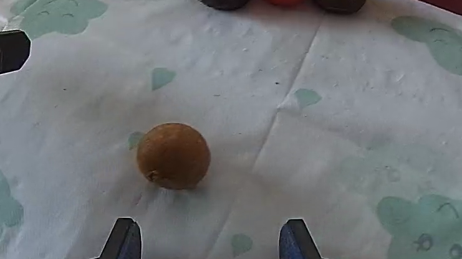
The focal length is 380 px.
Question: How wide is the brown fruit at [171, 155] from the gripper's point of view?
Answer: 2.5 centimetres

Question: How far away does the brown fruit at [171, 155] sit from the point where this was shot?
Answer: 12.7 centimetres

